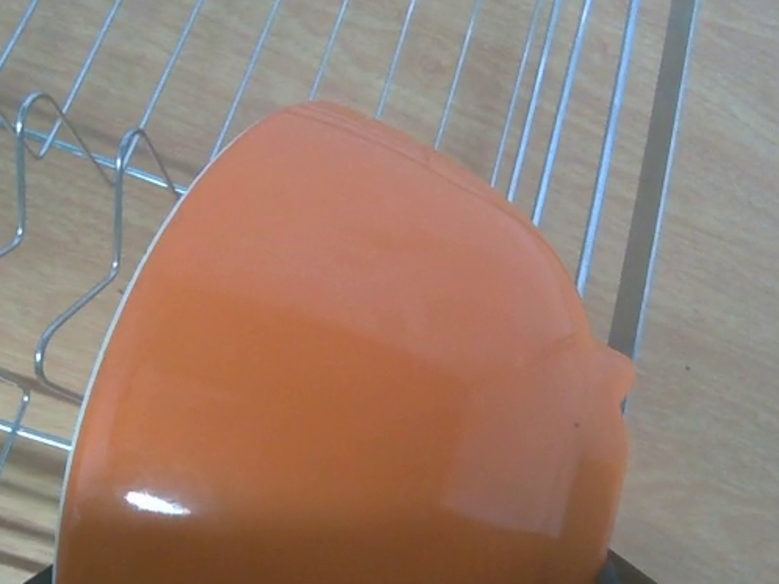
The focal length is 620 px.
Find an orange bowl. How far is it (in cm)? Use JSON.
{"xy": [346, 465], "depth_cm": 6.6}
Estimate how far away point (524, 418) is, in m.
0.07
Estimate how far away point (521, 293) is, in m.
0.08
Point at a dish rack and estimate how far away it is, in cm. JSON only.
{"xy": [476, 66], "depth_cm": 32.3}
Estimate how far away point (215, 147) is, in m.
0.28
